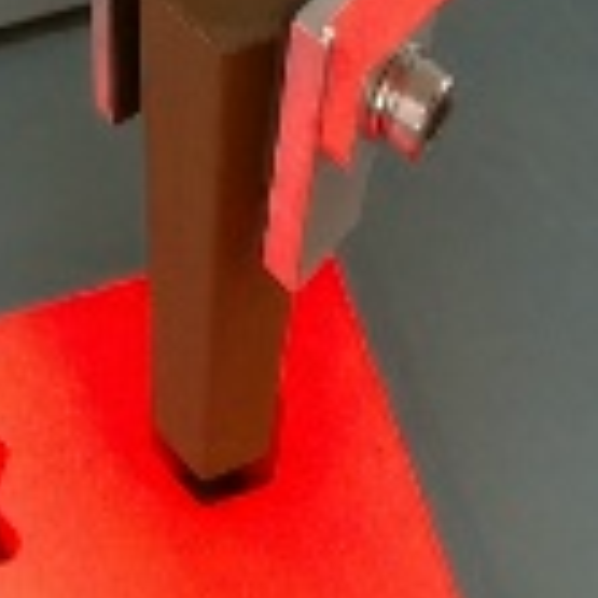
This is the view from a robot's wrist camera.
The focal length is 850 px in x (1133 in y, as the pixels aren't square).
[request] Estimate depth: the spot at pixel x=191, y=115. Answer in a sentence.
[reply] Along the camera's viewing axis, the spot at pixel x=191, y=115 is 13.3 centimetres out.
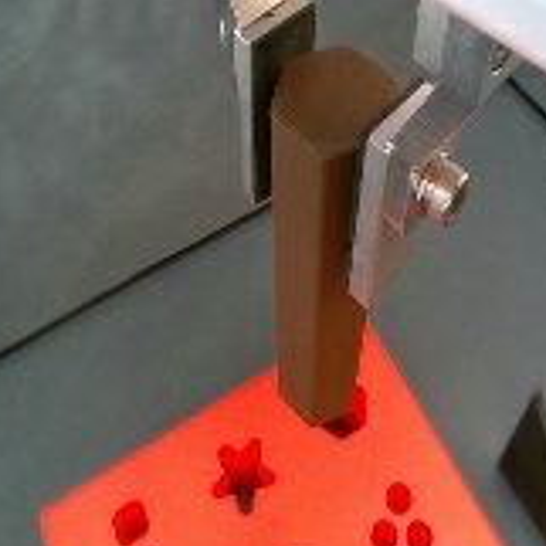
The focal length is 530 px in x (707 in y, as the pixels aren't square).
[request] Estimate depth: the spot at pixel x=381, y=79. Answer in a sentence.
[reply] Along the camera's viewing axis, the spot at pixel x=381, y=79 is 13.9 centimetres out.
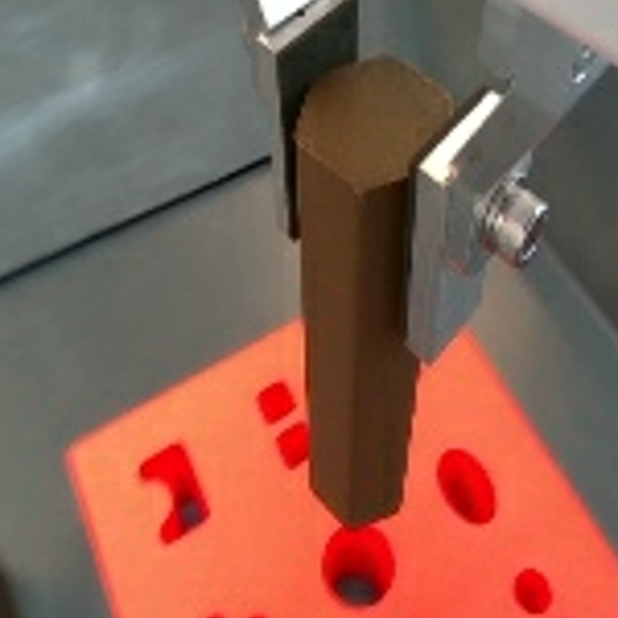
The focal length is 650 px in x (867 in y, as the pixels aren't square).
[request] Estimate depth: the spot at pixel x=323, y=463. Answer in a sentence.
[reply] Along the camera's viewing axis, the spot at pixel x=323, y=463 is 17.8 centimetres out.
